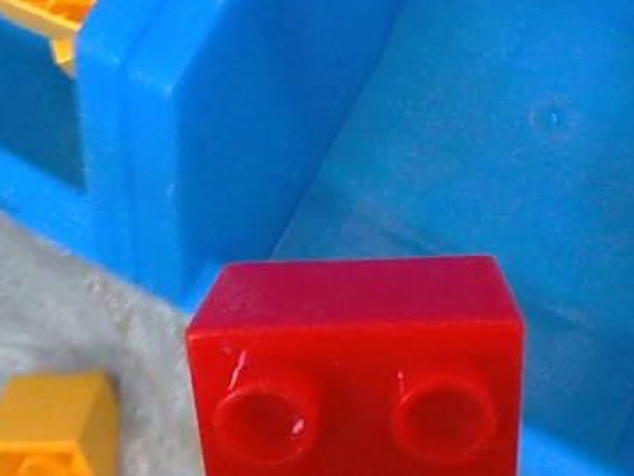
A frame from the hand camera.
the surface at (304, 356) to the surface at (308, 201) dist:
0.176 metres
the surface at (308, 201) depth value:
0.235 metres
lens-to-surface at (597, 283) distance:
0.219 metres
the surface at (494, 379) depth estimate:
0.060 metres
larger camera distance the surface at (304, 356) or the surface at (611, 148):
the surface at (611, 148)
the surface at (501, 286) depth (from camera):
0.066 metres
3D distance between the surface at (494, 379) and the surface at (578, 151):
0.189 metres
